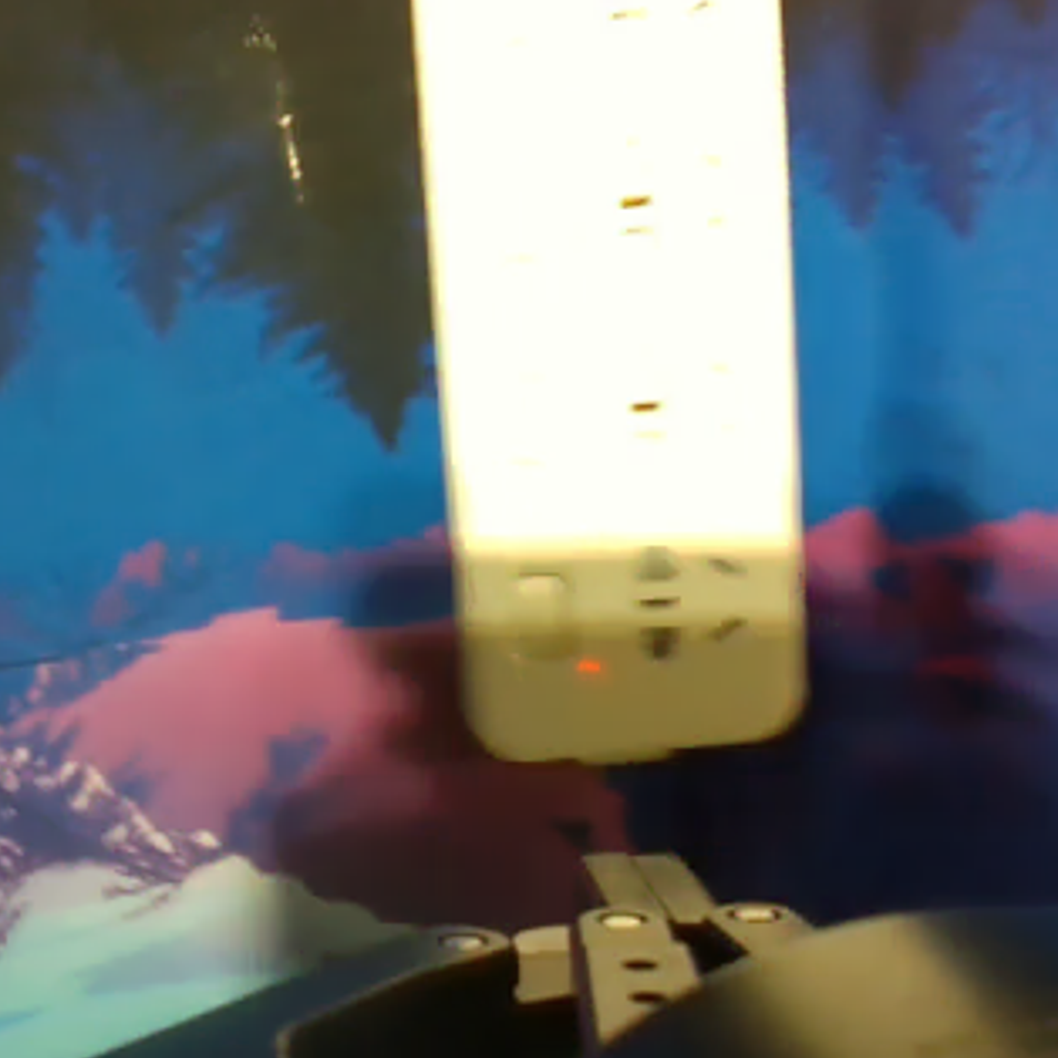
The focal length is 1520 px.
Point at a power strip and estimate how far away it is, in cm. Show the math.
Position in the image: (601, 28)
Opposite edges: (438, 349), (794, 329)
Apparent size = √((794 - 438)² + (349 - 329)²) = 357 px
True size ≈ 7.3 cm
Depth = focal length × true size / apparent size = 1520 × 7.3 / 357 = 31.1 cm
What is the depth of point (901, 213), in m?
0.34
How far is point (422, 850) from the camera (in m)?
0.36
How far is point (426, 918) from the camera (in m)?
0.36
